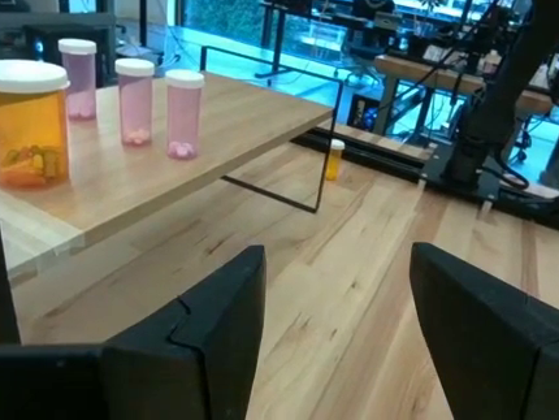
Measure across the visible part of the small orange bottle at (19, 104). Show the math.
Physical span ≈ 7.3 cm
Endpoints: (19, 60), (19, 187)
Span in the image = 187 - 60 = 127 px
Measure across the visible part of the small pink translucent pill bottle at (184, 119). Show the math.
Physical span ≈ 6.5 cm
Endpoints: (184, 69), (184, 159)
Span in the image = 159 - 69 = 90 px
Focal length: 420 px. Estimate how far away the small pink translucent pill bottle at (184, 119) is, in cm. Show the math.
Depth = focal length · physical span / span in the image = 420 · 6.5 / 90 = 30.3 cm
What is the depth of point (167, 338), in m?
0.061
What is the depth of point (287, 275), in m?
0.447
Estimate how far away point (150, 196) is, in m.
0.262
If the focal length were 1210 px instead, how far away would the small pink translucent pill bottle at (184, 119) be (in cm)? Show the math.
Depth = focal length · physical span / span in the image = 1210 · 6.5 / 90 = 87.4 cm
